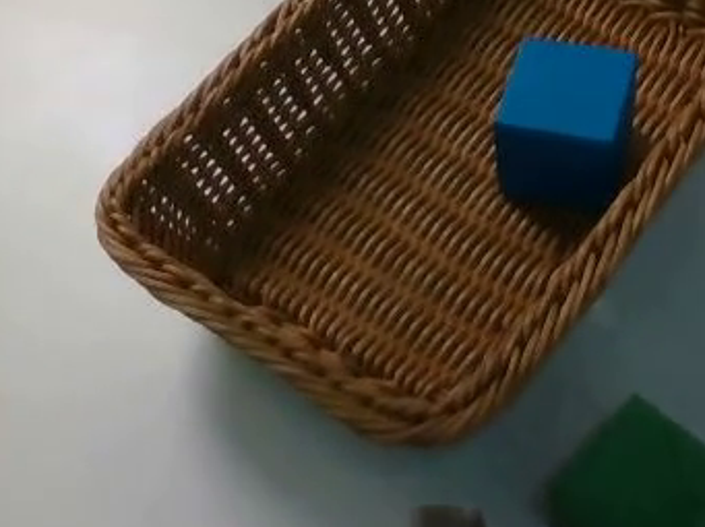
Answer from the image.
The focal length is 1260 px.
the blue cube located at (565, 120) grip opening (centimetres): 5.4
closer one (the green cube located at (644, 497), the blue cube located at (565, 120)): green cube
